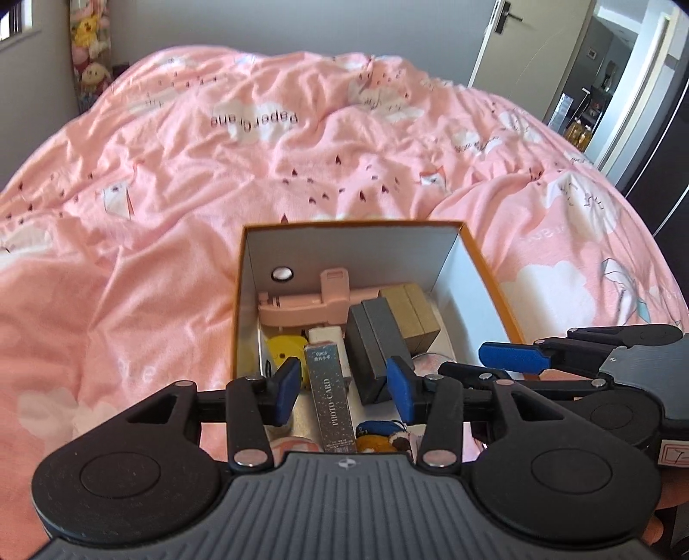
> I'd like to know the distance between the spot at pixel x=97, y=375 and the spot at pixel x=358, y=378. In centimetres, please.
The estimated distance from the spot at pixel x=358, y=378 to the spot at pixel x=97, y=375 is 26.6 cm.
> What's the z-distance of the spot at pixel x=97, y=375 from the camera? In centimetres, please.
In camera coordinates, the spot at pixel x=97, y=375 has a depth of 24.5 cm.
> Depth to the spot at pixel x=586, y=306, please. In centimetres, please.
The depth of the spot at pixel x=586, y=306 is 25.5 cm.
